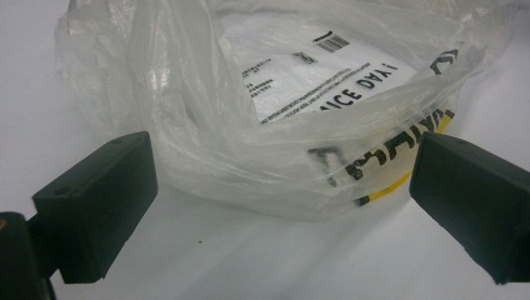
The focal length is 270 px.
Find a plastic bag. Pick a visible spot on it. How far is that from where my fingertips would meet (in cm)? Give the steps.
Where the fingertips would meet: pixel (289, 154), depth ≈ 11.2 cm
Plastic bag: pixel (170, 64), depth ≈ 13.0 cm
Forward = object depth − fingertip depth = 13.0 − 11.2 = 1.8 cm
Right of the fingertips ≈ -5.5 cm
Down from the fingertips ≈ -4.3 cm
Total distance = √(forward² + right² + down²) = √(1.8² + (-5.5)² + (-4.3)²) = 7.2 cm
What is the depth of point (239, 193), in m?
0.127
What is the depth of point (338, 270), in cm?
13.2
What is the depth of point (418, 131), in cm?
15.3
